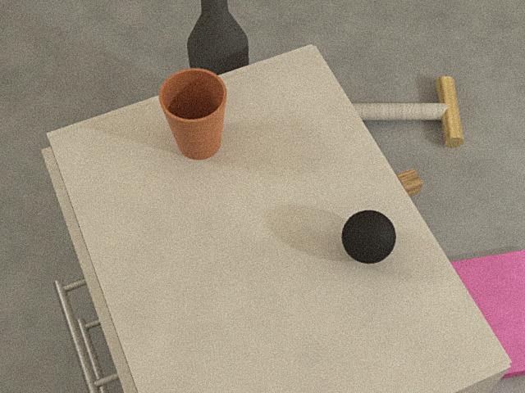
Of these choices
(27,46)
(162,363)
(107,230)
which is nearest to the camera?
(162,363)

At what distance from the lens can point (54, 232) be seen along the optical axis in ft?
3.330

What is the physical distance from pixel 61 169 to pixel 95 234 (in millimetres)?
90

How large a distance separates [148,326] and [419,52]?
674 mm

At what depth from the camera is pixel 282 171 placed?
79.6 cm

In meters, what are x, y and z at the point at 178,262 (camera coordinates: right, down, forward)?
(-0.082, 0.065, 0.743)

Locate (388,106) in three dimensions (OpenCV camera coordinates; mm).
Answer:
(181, -129, 1087)

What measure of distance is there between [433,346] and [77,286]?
1.199 feet

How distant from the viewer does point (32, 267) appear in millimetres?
989

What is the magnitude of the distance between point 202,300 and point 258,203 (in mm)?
119

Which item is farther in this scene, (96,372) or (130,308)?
(96,372)

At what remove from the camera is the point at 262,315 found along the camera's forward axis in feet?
2.342

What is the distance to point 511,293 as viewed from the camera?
3.093 ft

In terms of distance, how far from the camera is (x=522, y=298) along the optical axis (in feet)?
3.082

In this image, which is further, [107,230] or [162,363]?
[107,230]

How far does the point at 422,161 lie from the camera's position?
106.9cm

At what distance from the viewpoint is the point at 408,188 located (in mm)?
1016
